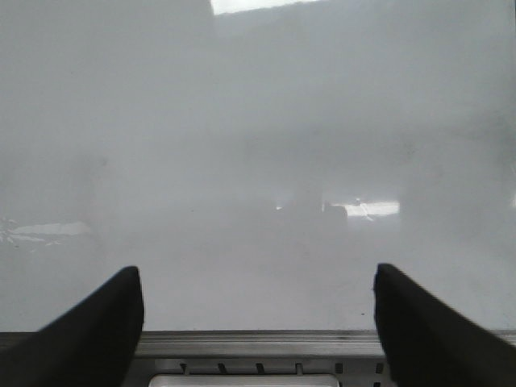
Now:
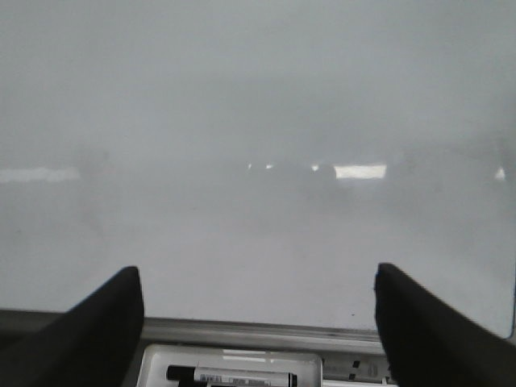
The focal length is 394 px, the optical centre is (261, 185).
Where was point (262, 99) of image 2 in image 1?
[255, 96]
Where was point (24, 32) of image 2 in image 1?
[24, 49]
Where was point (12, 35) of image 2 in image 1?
[13, 53]
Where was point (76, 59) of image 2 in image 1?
[73, 71]
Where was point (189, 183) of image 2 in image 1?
[185, 185]
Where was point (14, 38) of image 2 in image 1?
[15, 55]
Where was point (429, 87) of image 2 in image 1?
[419, 72]
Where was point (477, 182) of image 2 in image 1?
[480, 164]
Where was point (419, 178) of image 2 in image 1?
[419, 164]
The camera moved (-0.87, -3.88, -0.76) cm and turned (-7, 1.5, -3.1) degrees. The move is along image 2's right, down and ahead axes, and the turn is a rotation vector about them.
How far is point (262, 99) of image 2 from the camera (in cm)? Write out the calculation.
In image 1: (255, 96)
Lens distortion: small
Corrected for the turn = (255, 96) rotated by (7, -1.5, 3.1) degrees = (251, 43)
Shift in y = 43 - 99 = -56 px
Pixels from centre = 43 - 185 = -142 px
Depth = (focal length · move down - pixels from centre · move ahead) / shift = (394 · (-3.88) - (-142) · (-0.76)) / (-56) = (-1528.72 - 107.92) / (-56) = -1636.64 / (-56) = 29.2 cm
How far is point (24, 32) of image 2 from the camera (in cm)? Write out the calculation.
In image 1: (24, 49)
Lens distortion: small
Corrected for the turn = (24, 49) rotated by (7, -1.5, 3.1) degrees = (6, -25)
Shift in y = -25 - 32 = -57 px
Pixels from centre = -25 - 185 = -210 px
Depth = (focal length · move down - pixels from centre · move ahead) / shift = (394 · (-3.88) - (-210) · (-0.76)) / (-57) = (-1528.72 - 159.6) / (-57) = -1688.32 / (-57) = 29.6 cm
